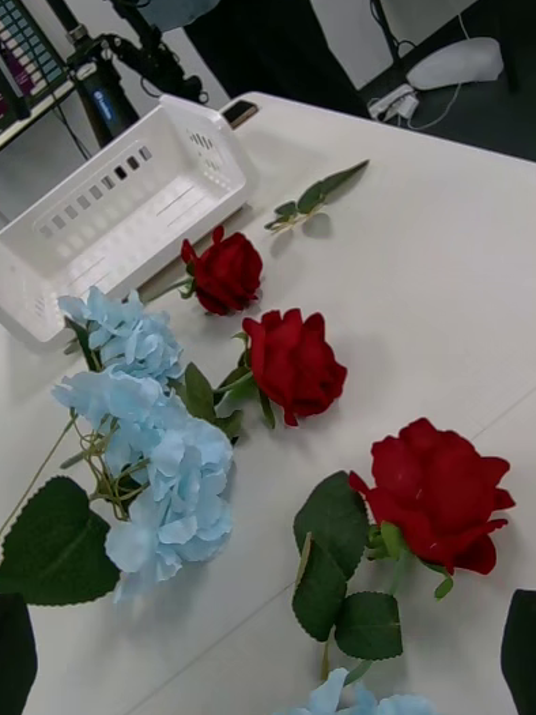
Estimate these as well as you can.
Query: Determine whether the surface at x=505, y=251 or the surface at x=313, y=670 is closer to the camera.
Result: surface at x=313, y=670
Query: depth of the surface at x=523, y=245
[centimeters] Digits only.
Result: 42.7
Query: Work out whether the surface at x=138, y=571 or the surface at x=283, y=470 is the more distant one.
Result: surface at x=283, y=470
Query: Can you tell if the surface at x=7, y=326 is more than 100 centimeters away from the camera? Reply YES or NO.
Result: NO.
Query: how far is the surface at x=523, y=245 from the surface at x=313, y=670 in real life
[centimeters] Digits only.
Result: 34.2
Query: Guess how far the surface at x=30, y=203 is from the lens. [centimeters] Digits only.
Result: 217.5
